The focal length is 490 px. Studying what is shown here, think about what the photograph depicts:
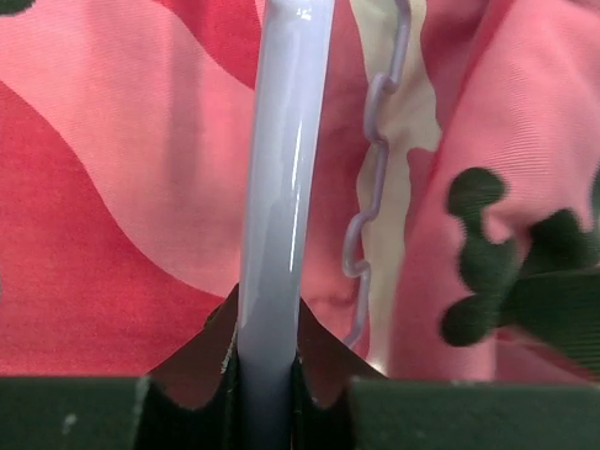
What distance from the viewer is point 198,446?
0.051 m

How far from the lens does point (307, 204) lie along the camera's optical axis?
0.284 feet

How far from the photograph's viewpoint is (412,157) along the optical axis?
18.6cm

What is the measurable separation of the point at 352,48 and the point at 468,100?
5.9 cm

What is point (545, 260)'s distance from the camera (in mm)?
128

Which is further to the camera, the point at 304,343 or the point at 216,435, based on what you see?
the point at 304,343

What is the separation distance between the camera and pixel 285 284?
0.088 m

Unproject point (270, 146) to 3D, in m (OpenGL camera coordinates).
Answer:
(-0.005, 0.013, -0.082)

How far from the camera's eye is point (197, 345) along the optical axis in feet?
0.321

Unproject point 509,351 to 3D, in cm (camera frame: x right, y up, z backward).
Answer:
(5.1, -3.1, -11.9)

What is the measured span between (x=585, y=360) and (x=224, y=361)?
8.1cm

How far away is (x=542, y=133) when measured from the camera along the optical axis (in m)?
0.125

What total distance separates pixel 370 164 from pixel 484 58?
0.199 feet

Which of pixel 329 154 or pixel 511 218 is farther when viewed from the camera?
pixel 329 154

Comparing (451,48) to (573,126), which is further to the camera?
(451,48)

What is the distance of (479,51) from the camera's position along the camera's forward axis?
0.145 meters

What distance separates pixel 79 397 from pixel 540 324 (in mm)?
109

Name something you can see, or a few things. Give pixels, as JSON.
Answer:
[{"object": "cloth", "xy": [101, 191]}]
